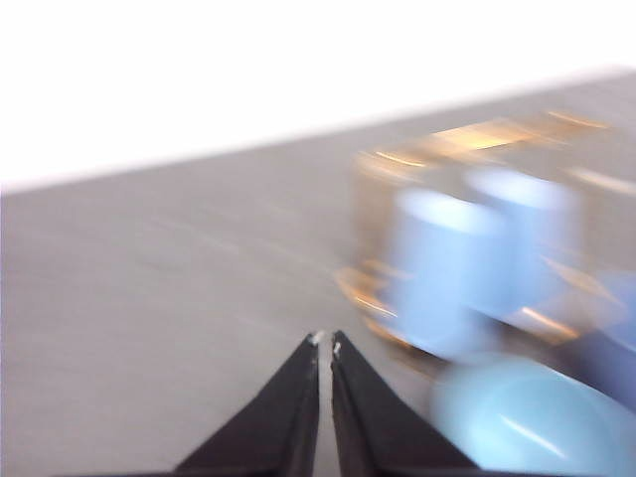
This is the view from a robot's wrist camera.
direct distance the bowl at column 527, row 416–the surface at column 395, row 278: 5.7in
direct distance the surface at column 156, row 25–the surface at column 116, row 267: 13.8in
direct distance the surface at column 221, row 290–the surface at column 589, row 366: 14.6in
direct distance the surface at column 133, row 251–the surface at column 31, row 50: 12.3in
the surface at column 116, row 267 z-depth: 21.4in
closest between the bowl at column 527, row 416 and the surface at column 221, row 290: The bowl at column 527, row 416
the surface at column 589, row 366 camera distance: 16.1in
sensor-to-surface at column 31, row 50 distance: 23.7in
